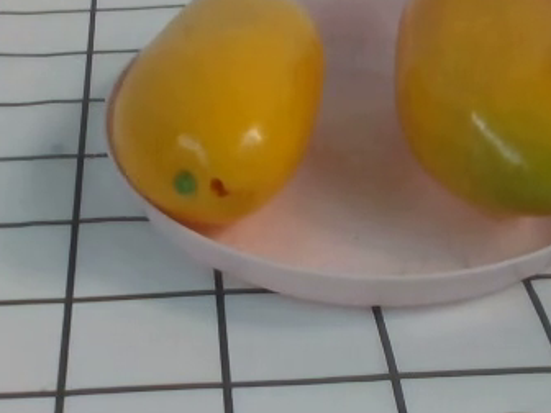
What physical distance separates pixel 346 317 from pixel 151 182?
0.240 ft

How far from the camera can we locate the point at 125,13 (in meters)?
0.46

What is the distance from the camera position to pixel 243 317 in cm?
30.5

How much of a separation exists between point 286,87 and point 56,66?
148mm

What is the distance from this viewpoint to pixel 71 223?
13.37 inches

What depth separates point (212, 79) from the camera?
1.000ft

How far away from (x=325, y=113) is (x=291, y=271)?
0.353 feet

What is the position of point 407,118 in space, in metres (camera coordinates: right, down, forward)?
(0.044, -0.029, 0.339)

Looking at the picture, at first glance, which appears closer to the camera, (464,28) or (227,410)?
(227,410)

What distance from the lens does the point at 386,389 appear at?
28.3 centimetres

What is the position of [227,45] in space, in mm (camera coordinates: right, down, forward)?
(-15, -51, 317)

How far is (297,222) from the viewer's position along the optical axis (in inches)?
13.35

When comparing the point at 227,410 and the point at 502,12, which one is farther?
the point at 502,12

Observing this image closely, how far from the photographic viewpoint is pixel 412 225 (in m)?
0.34

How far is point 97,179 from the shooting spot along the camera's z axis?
35.9cm

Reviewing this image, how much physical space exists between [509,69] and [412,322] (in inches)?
3.21

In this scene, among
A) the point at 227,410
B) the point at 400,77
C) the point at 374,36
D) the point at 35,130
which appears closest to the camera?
the point at 227,410

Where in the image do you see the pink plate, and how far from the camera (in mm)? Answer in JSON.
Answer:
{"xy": [373, 245], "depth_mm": 330}
